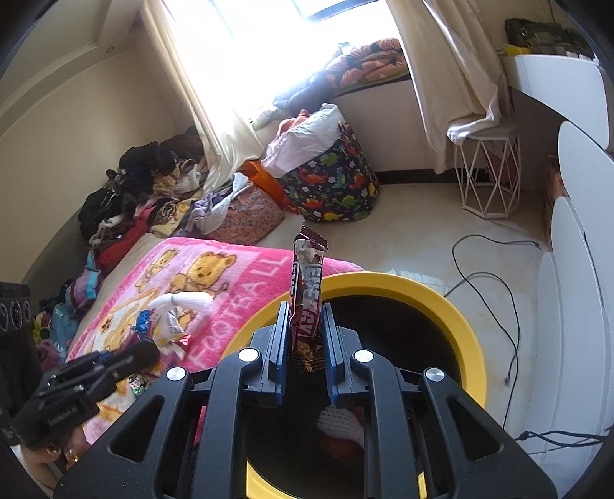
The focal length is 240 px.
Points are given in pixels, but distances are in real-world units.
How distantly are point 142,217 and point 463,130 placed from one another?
2090 millimetres

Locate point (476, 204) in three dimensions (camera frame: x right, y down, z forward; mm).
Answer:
(844, -238, 926)

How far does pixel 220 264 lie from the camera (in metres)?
0.482

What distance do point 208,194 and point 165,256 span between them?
900 mm

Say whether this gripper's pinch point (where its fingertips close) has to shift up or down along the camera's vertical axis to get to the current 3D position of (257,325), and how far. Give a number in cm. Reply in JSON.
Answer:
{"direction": "down", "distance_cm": 5.2}

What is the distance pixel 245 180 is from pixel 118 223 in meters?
1.066

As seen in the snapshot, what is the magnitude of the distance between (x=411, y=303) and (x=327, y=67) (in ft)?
4.762

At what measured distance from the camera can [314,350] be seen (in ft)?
0.349

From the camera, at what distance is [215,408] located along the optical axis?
5.2 centimetres

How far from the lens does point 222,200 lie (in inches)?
55.72

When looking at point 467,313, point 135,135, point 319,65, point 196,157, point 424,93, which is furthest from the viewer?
point 135,135

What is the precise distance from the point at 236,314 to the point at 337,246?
90.5 cm

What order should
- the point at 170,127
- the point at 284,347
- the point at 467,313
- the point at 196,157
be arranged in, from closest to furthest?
the point at 284,347 → the point at 467,313 → the point at 196,157 → the point at 170,127

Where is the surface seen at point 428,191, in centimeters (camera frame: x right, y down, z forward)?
(70.9, -35.0, 119.7)

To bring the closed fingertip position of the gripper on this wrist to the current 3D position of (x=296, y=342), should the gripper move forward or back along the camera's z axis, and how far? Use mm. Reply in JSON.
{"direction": "back", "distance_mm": 24}

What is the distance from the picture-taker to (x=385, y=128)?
1.154 m

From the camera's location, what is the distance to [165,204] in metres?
1.583

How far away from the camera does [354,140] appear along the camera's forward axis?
115.9cm

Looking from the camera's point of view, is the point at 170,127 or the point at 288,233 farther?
the point at 170,127

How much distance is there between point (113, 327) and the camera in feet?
1.698

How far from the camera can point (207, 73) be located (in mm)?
1320

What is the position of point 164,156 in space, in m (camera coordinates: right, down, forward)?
(-1.075, -0.727, 1.458)

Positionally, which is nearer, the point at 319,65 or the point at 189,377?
the point at 189,377

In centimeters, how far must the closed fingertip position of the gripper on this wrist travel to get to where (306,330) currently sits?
2.3

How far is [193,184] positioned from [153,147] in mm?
476

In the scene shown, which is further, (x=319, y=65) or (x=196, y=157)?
(x=196, y=157)

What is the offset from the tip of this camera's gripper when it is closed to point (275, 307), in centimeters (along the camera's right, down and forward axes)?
(-3.8, 3.1, 15.3)
